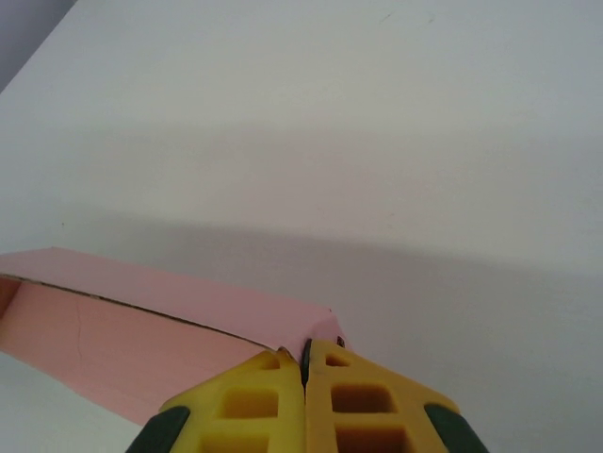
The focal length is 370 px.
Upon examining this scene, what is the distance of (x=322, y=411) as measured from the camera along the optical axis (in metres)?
0.063

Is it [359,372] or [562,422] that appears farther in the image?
[562,422]

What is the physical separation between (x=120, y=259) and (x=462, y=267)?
24.0 centimetres

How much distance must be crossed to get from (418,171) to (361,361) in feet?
0.588

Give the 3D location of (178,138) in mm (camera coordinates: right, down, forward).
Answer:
(-111, -78, 327)

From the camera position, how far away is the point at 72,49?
0.486 metres

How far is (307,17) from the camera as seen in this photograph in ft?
1.167

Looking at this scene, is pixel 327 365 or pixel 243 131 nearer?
pixel 327 365

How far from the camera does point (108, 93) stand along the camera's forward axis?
1.318 feet

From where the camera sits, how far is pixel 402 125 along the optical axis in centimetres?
25.8

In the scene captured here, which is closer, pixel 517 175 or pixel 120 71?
pixel 517 175

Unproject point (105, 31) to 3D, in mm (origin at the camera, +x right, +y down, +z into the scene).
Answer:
(-261, -256, 481)

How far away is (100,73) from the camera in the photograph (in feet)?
1.412

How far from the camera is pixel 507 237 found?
200 mm

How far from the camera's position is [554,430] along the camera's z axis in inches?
6.13

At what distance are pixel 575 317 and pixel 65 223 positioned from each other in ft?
1.217

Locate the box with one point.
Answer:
(142, 311)

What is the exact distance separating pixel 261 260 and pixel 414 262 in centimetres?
9.6
